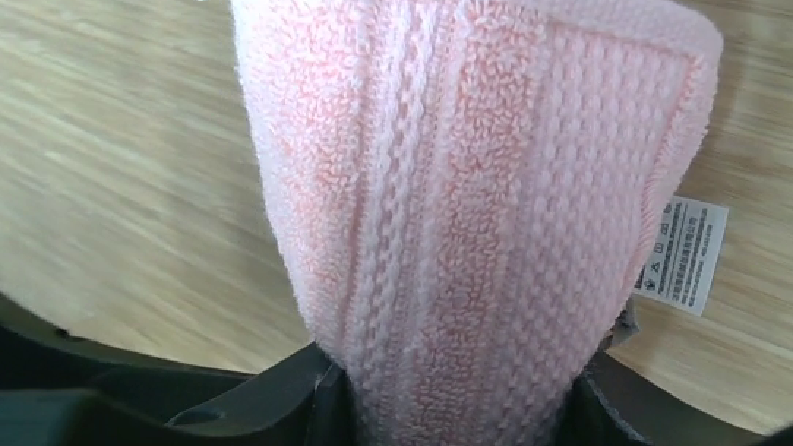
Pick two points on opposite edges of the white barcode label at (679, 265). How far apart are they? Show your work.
Real size: about 2.9 cm
Edges: (667, 303), (701, 202)
Size in the image = sqrt((701 - 667)^2 + (303 - 202)^2) = 107 px
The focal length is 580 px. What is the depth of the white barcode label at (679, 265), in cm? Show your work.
Distance from the camera = focal length * real size / size in the image = 580 * 2.9 / 107 = 15.7 cm
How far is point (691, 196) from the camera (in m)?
0.146
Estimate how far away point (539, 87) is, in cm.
7.6
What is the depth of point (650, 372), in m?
0.164
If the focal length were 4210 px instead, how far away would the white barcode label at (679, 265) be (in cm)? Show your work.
Distance from the camera = focal length * real size / size in the image = 4210 * 2.9 / 107 = 114.1 cm
